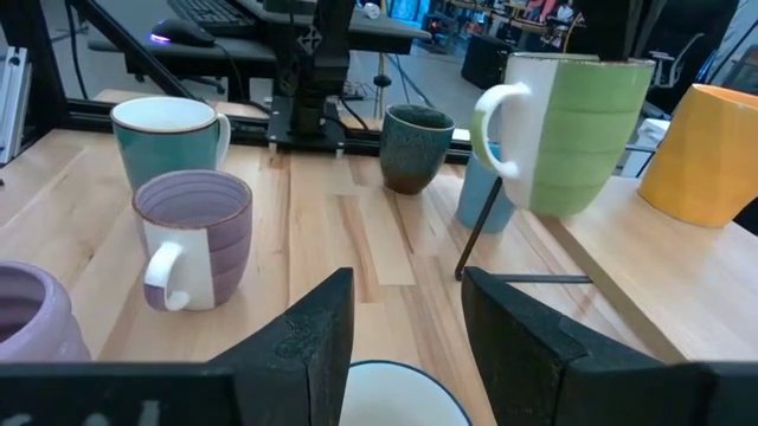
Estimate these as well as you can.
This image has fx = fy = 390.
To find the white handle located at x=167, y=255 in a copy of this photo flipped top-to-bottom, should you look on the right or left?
left
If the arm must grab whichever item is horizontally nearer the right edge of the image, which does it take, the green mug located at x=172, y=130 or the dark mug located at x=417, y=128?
the dark mug
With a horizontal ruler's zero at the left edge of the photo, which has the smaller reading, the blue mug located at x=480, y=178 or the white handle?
the white handle
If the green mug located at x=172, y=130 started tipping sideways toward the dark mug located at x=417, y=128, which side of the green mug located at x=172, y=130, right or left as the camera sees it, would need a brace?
right
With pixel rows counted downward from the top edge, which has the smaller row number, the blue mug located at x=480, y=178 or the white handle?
the blue mug
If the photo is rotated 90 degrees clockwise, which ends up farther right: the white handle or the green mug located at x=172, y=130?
the green mug
